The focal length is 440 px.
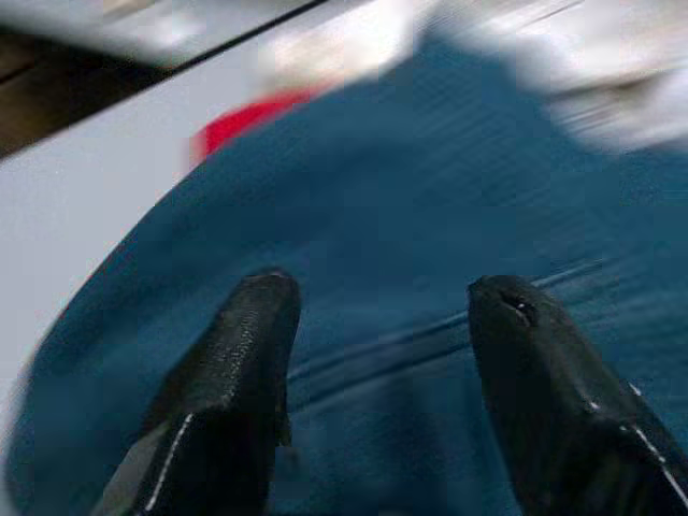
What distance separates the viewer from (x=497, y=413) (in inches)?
3.11

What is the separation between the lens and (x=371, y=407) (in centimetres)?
10.9

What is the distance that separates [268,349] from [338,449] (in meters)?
0.048

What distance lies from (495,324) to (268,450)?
0.046 m

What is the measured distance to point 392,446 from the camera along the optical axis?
10.5 cm

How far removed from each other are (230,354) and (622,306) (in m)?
0.090

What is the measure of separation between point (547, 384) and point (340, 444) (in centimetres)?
6.0

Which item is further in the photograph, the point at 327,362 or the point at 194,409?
the point at 327,362

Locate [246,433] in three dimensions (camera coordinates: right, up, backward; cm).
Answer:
(-1.4, -2.5, -6.2)

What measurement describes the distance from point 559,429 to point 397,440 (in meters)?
0.053

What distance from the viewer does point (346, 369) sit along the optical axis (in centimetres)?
11.2

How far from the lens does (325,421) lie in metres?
0.108

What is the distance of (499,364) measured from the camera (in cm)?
7.9

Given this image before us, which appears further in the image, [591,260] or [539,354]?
[591,260]

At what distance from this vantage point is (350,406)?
109 mm

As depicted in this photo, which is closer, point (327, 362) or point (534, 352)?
point (534, 352)

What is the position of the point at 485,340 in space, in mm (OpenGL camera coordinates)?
(28, -17, -87)

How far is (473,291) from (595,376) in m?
0.033

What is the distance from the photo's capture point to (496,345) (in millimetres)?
81

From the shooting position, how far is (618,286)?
10.5 cm

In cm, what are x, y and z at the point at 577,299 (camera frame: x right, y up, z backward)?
(5.6, -1.0, -10.5)
